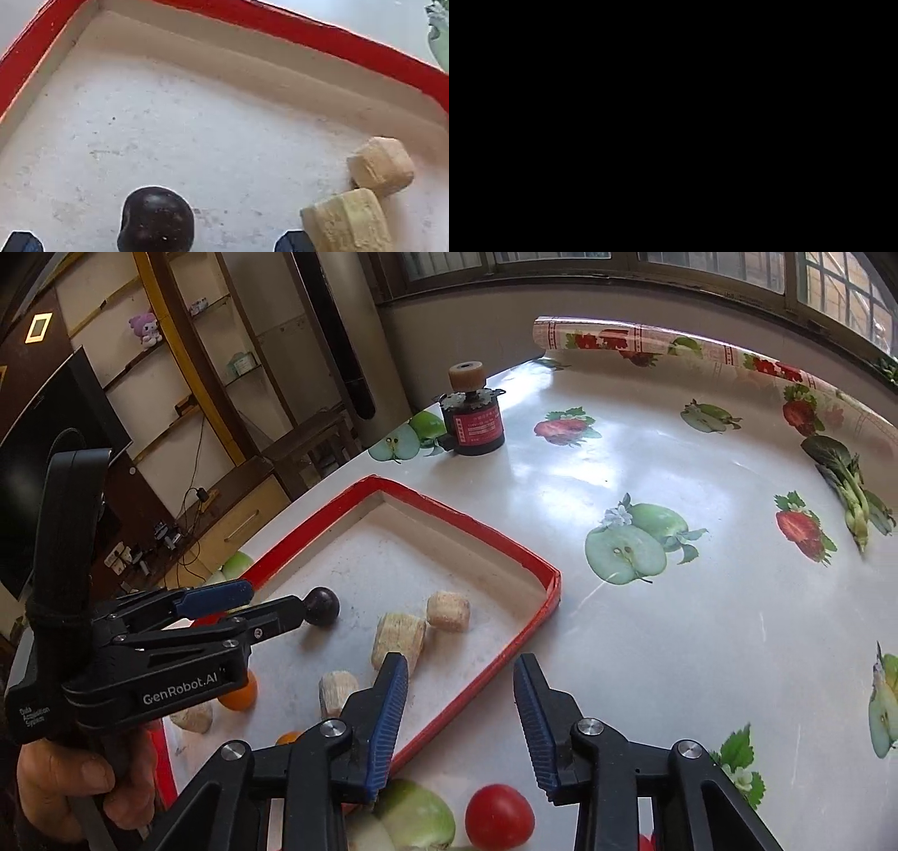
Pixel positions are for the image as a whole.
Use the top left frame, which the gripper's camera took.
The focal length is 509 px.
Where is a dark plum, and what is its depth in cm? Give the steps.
Position in the image: (156, 227)
Opposite edges: (120, 222), (194, 233)
Span in the image = √((194 − 120)² + (233 − 222)²) = 75 px
Actual span ≈ 2.6 cm
Depth = focal length × actual span ÷ span in the image = 509 × 2.6 ÷ 75 = 17.6 cm
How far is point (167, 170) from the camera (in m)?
0.20
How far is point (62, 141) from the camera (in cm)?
20.9
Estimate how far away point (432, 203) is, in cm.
20.1
